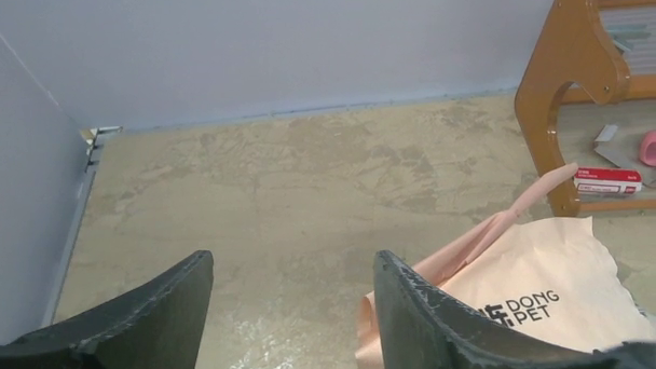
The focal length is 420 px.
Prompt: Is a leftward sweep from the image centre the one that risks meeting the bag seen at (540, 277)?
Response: no

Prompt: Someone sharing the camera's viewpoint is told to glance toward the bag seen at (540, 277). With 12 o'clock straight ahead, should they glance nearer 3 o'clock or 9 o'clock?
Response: 3 o'clock

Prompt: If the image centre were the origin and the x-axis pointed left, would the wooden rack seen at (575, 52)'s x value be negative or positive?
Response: negative

